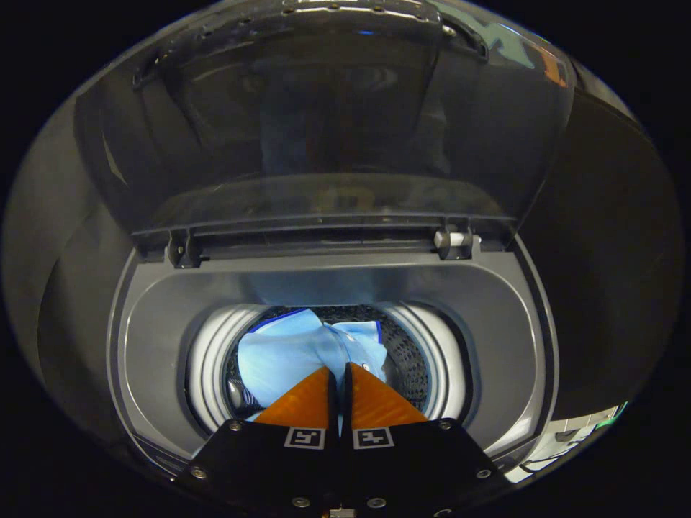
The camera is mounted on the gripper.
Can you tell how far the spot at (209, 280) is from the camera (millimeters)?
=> Its depth is about 171 mm.
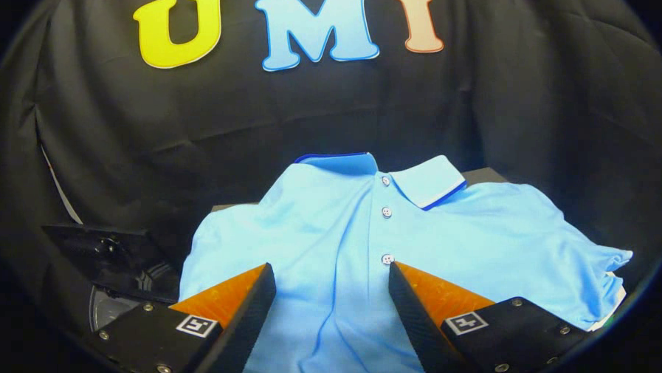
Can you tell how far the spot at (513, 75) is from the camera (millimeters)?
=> Its depth is about 567 mm.
